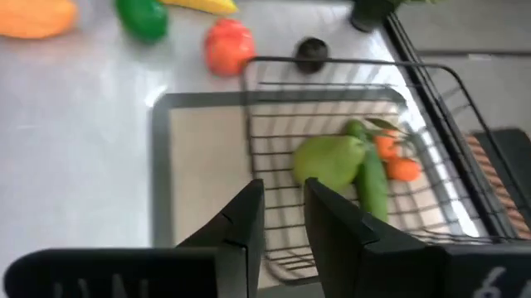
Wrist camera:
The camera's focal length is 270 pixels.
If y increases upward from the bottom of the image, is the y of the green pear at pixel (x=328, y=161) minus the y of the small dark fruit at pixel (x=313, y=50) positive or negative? negative
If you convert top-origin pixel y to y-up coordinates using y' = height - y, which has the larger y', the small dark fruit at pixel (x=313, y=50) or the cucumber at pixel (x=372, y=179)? the small dark fruit
